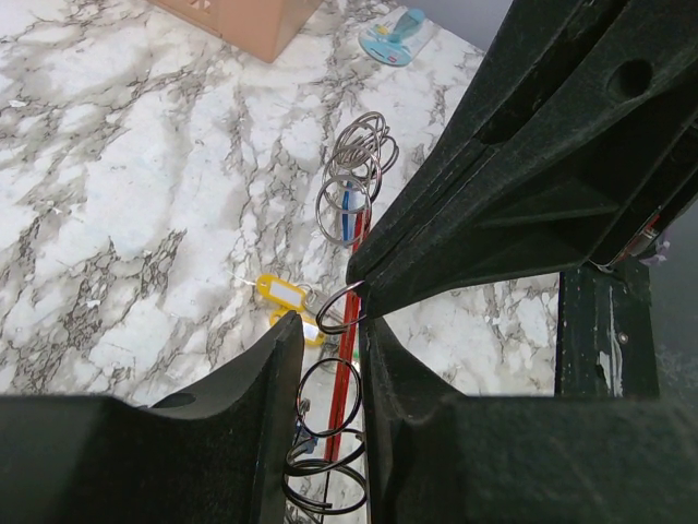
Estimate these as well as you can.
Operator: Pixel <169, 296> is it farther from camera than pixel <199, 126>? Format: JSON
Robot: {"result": false}
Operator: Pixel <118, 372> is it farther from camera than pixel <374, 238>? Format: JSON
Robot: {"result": true}
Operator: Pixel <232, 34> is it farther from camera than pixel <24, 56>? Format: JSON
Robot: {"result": true}
